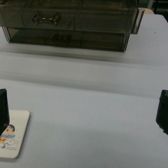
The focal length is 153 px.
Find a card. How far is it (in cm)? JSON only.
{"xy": [12, 134], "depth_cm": 17.5}
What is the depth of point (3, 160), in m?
0.158
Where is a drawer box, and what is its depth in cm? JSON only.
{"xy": [60, 24], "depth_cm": 19.7}
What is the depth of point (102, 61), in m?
0.261
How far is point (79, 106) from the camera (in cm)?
20.0
